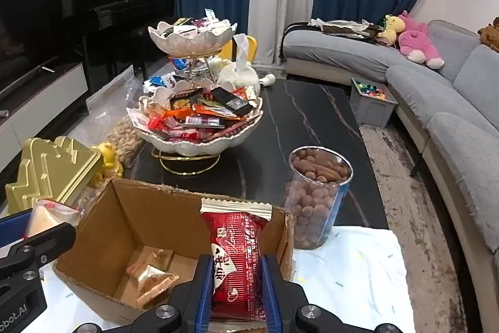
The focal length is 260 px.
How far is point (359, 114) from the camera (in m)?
1.480
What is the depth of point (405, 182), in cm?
113.7
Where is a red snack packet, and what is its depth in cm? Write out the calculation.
Location: (236, 223)
Edge pixels: (228, 319), (237, 201)
Span in pixels = √((237 - 228)² + (319 - 201)²) = 118 px
Actual span ≈ 5.3 cm
Distance = focal length × actual span / span in pixels = 260 × 5.3 / 118 = 11.7 cm
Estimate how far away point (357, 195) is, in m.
0.516
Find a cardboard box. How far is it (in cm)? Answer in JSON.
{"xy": [134, 217], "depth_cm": 35.2}
